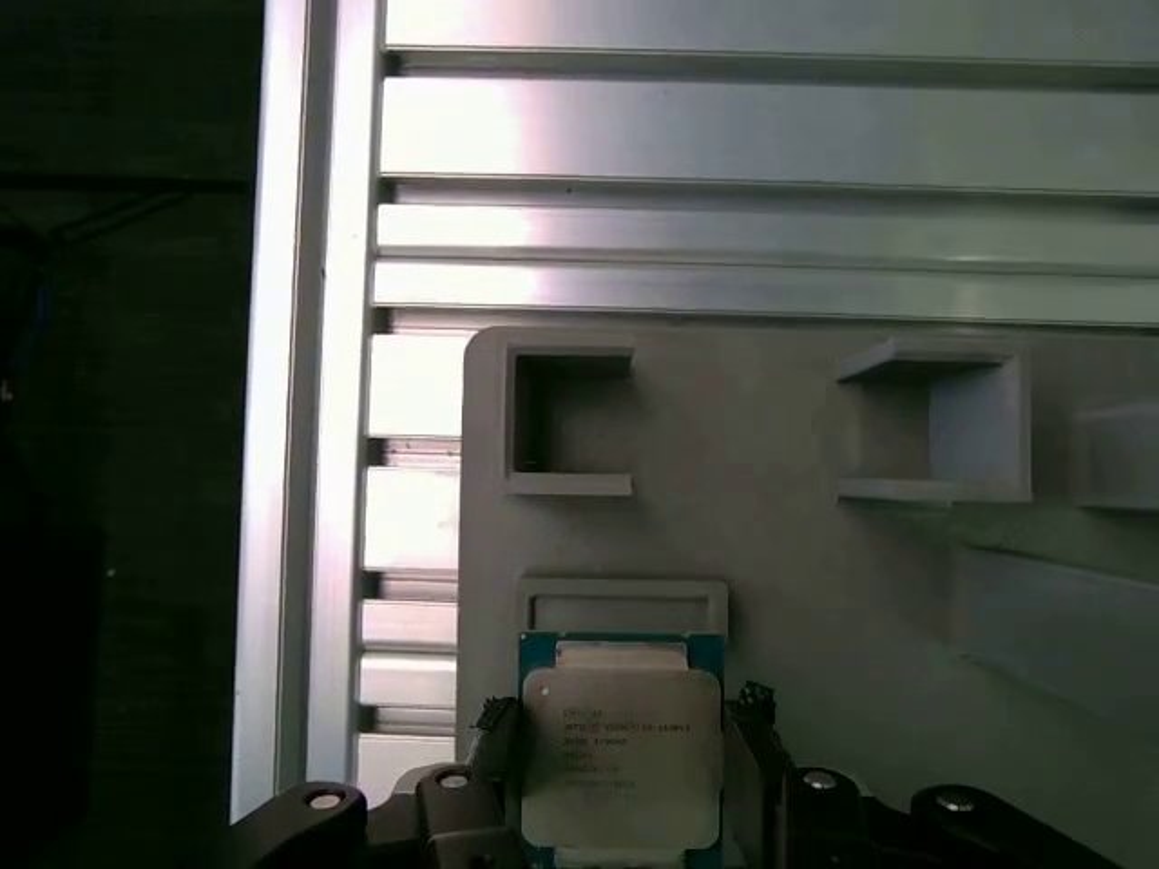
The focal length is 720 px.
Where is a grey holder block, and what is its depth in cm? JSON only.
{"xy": [948, 399], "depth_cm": 19.4}
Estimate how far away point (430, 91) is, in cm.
22.0
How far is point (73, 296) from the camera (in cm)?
108.0
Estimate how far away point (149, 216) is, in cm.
107.9
